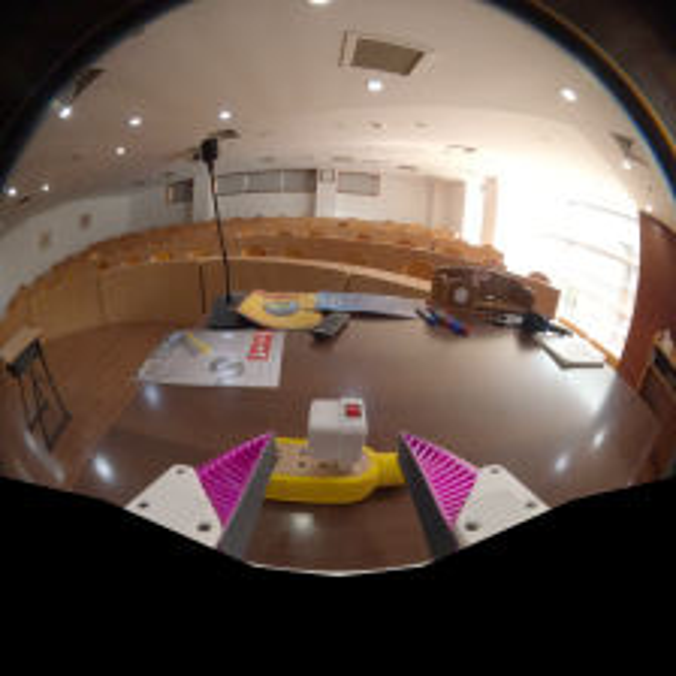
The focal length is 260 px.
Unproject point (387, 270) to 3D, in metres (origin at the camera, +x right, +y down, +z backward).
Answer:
(0.601, -0.815, -3.117)

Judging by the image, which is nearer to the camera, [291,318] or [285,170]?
[291,318]

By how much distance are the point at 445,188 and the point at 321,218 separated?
3767 mm

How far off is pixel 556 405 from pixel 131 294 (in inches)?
147.92

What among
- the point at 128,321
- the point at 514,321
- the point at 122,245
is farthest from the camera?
the point at 122,245

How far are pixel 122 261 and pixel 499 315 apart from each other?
4872mm

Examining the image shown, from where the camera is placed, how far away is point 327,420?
0.667 ft

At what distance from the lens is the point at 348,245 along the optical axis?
317.4cm

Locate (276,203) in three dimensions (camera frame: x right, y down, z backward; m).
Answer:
(-1.748, -3.738, -6.602)

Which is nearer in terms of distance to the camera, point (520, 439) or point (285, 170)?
point (520, 439)

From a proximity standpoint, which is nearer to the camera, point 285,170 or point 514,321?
point 514,321

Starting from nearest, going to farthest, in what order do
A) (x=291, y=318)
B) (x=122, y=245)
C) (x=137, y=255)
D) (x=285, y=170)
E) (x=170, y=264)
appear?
(x=291, y=318), (x=170, y=264), (x=137, y=255), (x=122, y=245), (x=285, y=170)

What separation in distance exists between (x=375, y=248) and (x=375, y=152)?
101.38 inches

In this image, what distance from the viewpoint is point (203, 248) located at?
11.631 ft

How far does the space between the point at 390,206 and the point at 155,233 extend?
607.8 cm

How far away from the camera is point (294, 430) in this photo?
12.42 inches

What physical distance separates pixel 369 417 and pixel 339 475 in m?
0.14

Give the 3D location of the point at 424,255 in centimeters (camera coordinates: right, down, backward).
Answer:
(101.2, -97.0, -291.2)

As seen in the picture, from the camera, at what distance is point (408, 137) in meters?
2.87

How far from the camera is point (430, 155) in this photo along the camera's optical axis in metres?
3.68

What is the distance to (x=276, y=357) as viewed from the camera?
18.69 inches

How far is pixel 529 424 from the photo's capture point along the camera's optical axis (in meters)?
0.32

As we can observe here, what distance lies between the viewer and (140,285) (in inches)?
97.88
